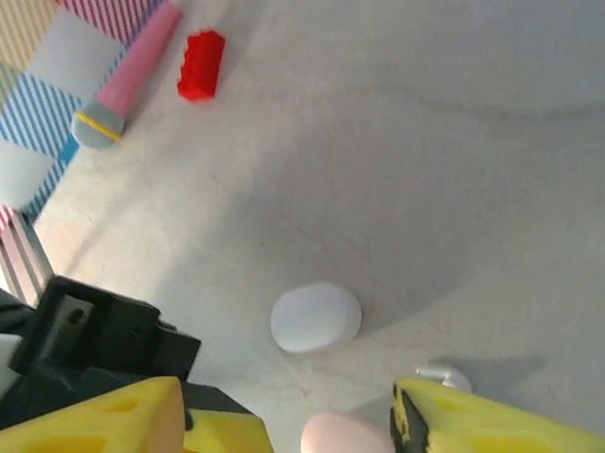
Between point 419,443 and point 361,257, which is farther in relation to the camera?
point 361,257

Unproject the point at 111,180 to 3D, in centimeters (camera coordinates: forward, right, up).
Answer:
(53.3, -20.7, 5.0)

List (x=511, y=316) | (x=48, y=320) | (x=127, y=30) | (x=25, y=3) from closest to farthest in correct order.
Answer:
(x=48, y=320)
(x=511, y=316)
(x=25, y=3)
(x=127, y=30)

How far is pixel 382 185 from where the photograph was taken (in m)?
0.342

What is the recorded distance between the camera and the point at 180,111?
49.1 cm

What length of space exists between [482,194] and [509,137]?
0.121 feet

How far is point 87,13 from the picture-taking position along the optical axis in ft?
1.864

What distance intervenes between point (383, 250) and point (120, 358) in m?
0.190

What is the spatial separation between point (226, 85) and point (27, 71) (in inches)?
10.76

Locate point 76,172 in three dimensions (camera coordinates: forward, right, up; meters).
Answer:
(0.580, -0.267, 0.064)

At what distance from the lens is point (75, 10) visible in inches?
22.03

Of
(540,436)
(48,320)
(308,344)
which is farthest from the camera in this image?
(308,344)

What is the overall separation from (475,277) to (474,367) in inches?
1.95

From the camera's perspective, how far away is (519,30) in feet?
1.026

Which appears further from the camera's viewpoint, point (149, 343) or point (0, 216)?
point (0, 216)

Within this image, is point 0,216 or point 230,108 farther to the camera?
point 0,216

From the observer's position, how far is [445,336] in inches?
11.59

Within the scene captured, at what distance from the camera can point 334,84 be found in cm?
38.7

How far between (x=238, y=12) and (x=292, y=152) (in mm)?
178

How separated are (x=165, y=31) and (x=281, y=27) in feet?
0.522

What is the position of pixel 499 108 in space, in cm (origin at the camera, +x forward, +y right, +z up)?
(30.9, 11.9, 7.2)

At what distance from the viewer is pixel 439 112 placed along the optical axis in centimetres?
33.0

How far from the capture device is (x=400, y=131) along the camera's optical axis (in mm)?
344
